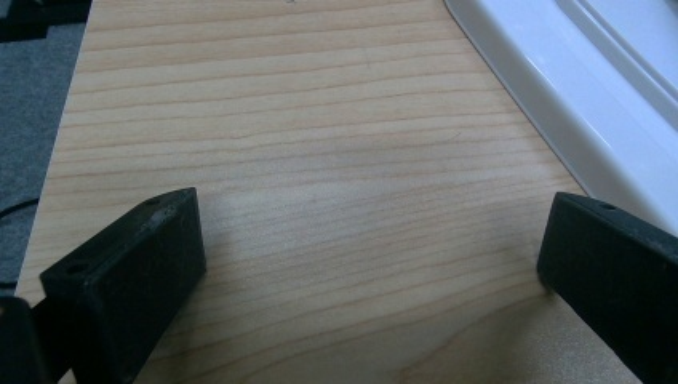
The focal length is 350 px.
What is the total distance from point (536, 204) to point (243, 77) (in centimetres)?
10.7

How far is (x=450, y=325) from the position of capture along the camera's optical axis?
91 millimetres

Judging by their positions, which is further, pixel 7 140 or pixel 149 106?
pixel 7 140

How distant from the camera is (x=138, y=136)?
11.5 centimetres

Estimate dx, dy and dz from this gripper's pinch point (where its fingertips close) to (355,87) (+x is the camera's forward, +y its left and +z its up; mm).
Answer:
(10, 4, 45)

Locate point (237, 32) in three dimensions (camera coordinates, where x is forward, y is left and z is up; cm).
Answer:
(13.5, 4.0, 6.2)

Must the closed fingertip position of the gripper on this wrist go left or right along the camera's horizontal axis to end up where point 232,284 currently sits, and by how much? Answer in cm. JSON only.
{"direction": "left", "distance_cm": 3.9}

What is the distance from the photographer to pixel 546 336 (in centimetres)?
9.0

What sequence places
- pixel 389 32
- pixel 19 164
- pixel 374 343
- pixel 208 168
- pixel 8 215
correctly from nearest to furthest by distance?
1. pixel 374 343
2. pixel 208 168
3. pixel 389 32
4. pixel 8 215
5. pixel 19 164

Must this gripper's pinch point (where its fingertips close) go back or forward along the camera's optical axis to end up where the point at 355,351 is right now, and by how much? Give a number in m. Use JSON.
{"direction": "back", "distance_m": 0.026}

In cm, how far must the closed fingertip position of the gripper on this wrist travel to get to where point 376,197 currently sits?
1.0

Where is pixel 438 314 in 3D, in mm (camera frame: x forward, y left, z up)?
(92, -26, -32)

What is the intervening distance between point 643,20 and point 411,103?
103 millimetres

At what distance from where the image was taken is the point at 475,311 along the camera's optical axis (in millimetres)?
92

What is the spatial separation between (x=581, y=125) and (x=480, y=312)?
65 millimetres

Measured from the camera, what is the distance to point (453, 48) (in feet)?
0.433

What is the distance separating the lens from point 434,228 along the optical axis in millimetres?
102

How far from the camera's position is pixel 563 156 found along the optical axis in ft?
0.368

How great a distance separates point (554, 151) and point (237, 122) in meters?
0.106

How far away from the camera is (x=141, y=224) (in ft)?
0.221

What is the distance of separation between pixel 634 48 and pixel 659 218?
69 millimetres

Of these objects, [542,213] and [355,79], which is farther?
[355,79]

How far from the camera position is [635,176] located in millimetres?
98

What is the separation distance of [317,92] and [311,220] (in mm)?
48

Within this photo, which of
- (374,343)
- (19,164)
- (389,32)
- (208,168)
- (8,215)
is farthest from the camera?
(19,164)

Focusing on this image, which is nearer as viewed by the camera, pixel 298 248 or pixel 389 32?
pixel 298 248

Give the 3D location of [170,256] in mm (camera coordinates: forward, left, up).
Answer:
(72, 35, -13)
